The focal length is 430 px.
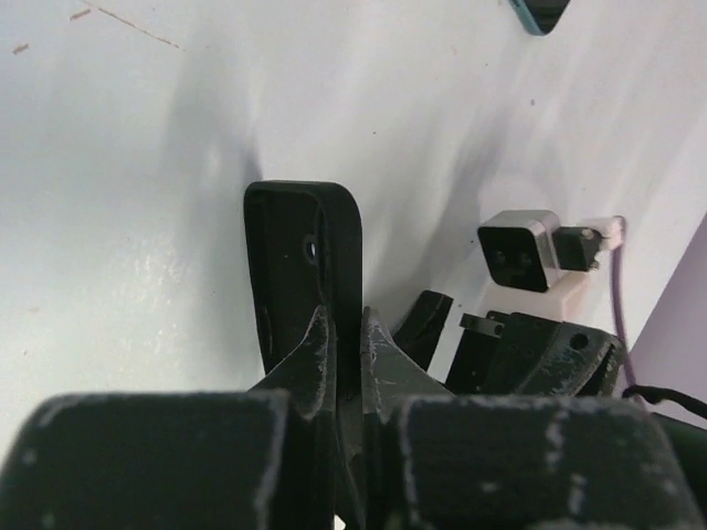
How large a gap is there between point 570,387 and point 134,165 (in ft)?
0.613

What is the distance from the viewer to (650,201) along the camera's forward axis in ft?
1.482

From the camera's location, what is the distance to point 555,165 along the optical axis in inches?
12.24

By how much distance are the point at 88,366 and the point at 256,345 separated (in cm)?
7.2

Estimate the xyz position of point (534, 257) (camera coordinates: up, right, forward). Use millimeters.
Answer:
(3, 98, 231)

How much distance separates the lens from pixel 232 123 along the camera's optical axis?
16.6 centimetres

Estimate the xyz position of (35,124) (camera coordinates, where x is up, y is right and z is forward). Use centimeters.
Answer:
(4.2, -9.7, 13.1)

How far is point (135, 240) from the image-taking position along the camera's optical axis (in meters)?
0.160

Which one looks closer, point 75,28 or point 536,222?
point 75,28

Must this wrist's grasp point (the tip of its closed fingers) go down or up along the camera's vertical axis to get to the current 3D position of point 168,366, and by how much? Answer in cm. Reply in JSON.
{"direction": "down", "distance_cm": 2.8}

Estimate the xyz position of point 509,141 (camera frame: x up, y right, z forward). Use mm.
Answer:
(76, 99, 270)

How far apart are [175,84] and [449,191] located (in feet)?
0.523

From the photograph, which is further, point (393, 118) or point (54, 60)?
point (393, 118)

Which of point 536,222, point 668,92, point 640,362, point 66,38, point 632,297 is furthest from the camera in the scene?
point 640,362

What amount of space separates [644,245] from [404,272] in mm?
392

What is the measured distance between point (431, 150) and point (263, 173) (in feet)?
0.322

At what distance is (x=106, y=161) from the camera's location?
0.478ft

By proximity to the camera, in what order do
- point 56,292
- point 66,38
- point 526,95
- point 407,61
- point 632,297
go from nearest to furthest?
point 66,38
point 56,292
point 407,61
point 526,95
point 632,297

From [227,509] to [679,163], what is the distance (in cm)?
58.3

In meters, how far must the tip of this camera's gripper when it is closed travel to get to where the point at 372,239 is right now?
0.088

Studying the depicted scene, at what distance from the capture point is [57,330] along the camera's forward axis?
0.512 ft

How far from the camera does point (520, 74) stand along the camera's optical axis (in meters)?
0.252

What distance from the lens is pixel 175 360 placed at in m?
0.189

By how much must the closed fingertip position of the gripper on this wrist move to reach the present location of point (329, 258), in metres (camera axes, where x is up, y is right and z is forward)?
(0.019, -0.005, -0.025)

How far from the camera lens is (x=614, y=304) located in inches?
19.88

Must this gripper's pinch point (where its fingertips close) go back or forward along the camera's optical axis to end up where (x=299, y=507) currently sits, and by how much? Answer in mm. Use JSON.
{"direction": "back", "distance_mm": 101}

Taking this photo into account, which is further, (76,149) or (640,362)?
(640,362)
